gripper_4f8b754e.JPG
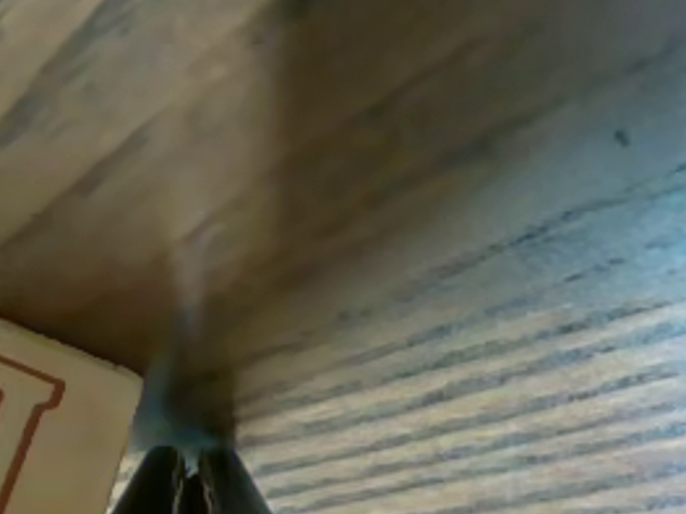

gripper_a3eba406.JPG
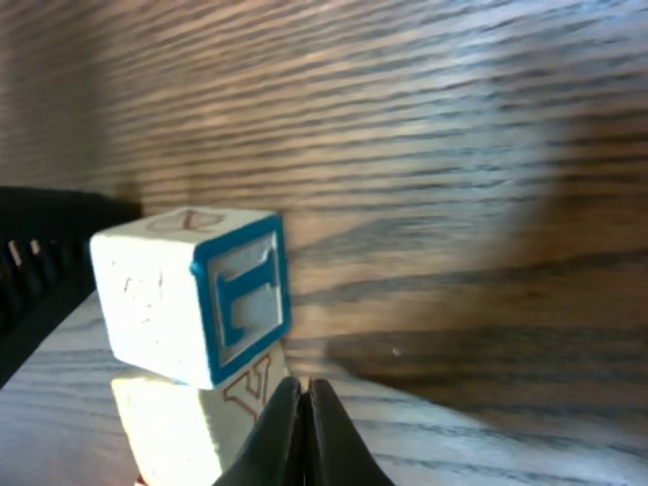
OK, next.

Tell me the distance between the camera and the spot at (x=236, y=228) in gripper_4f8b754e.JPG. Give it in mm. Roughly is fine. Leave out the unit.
66

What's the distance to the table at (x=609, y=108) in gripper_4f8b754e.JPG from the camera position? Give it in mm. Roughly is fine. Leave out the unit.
54

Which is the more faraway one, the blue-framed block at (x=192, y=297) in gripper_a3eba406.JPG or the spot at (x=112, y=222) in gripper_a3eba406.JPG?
spot at (x=112, y=222) in gripper_a3eba406.JPG

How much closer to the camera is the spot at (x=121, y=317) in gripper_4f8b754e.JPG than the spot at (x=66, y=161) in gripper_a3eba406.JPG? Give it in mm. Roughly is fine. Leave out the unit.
56

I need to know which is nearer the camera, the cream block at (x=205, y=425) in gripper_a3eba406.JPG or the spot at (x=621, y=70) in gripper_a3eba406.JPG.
spot at (x=621, y=70) in gripper_a3eba406.JPG

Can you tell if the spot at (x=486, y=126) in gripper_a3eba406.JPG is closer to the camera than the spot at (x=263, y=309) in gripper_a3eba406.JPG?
yes

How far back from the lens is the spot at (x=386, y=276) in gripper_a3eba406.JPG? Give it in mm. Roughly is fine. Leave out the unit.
93

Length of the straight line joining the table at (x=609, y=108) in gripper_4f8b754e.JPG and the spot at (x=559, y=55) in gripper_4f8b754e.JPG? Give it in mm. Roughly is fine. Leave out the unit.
5

